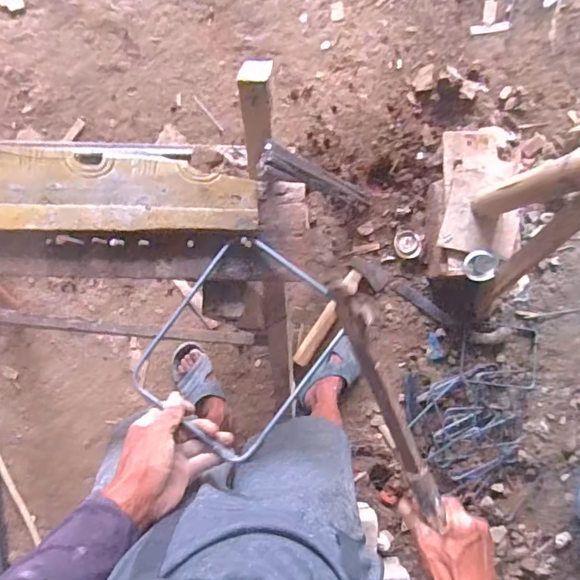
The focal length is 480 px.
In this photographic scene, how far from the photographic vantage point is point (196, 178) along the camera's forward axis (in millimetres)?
570

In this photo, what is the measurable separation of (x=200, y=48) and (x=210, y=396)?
0.906 metres

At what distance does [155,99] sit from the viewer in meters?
1.313

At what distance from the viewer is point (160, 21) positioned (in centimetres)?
129.5

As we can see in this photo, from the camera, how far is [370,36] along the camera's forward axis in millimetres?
1401

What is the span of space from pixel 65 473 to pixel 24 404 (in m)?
0.239

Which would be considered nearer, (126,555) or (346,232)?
(126,555)

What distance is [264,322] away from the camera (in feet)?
4.519

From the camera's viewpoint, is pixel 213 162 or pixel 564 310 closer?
pixel 213 162

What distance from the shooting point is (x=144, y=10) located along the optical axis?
1.288 meters

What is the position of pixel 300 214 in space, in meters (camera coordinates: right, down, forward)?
(0.012, -0.087, 0.604)

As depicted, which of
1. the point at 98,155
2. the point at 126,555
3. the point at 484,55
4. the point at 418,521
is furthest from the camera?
the point at 484,55

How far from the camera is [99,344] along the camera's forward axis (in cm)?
136.2

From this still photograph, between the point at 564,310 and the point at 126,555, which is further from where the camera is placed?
the point at 564,310

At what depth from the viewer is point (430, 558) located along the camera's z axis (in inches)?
18.82

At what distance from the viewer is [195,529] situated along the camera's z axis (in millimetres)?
415

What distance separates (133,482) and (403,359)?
1.164 meters

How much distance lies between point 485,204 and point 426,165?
0.246 m

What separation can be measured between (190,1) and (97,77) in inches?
11.89

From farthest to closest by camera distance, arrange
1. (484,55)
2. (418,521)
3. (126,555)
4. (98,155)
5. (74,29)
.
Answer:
(484,55) → (74,29) → (98,155) → (418,521) → (126,555)

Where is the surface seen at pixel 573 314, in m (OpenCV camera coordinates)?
(0.874, 0.086, 1.523)

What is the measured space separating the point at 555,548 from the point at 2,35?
90.96 inches

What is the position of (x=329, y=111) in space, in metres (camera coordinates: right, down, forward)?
(0.104, -0.465, 1.364)
